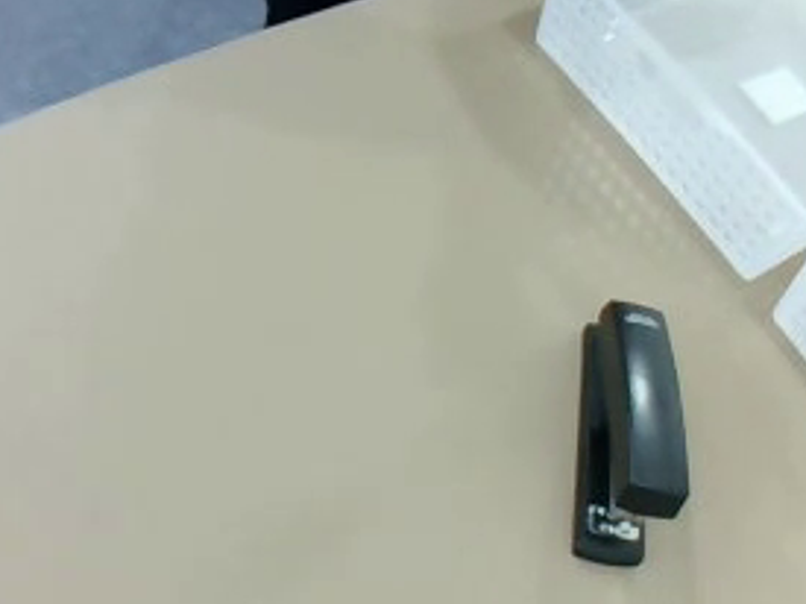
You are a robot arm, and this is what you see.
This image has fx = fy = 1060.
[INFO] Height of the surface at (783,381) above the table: 0.000 meters
